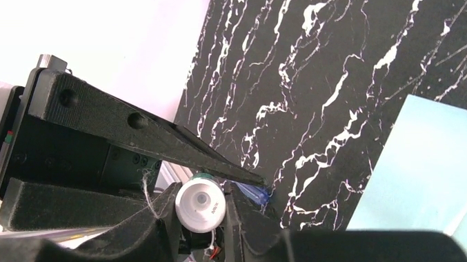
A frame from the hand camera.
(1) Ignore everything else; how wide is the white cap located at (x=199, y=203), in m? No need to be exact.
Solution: 0.02 meters
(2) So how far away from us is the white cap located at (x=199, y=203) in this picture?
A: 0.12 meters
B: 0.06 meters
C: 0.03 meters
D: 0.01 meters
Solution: A
